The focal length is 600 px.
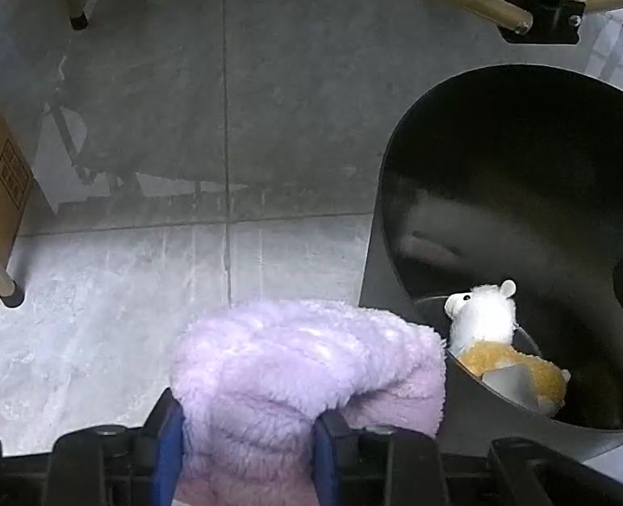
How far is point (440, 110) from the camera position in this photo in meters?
0.331

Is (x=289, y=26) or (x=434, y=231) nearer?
(x=434, y=231)

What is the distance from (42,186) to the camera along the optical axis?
0.609 meters

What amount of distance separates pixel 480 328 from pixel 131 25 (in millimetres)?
587

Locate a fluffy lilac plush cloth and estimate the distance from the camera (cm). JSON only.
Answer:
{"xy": [308, 385], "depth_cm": 12.7}

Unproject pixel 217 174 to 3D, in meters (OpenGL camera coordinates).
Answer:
(-0.097, 0.082, -0.621)

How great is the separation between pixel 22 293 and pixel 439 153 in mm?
411

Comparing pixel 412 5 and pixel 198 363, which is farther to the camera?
pixel 412 5

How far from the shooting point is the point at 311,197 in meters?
0.612

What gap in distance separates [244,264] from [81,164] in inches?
8.86

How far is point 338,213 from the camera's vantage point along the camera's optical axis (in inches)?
23.69

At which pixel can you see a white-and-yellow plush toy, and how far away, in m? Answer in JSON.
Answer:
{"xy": [494, 336], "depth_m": 0.488}

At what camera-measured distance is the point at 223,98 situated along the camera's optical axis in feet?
2.220

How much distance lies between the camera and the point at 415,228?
1.405ft

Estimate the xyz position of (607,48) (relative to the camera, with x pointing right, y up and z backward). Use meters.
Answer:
(0.434, 0.291, -0.764)

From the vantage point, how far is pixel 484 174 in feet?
1.337

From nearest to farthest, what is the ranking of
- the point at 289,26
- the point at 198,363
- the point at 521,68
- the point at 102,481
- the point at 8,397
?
the point at 102,481, the point at 198,363, the point at 521,68, the point at 8,397, the point at 289,26

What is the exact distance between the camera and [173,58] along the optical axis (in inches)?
28.03

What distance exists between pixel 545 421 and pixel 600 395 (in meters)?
0.243

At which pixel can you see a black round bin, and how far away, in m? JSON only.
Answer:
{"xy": [559, 166], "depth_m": 0.389}
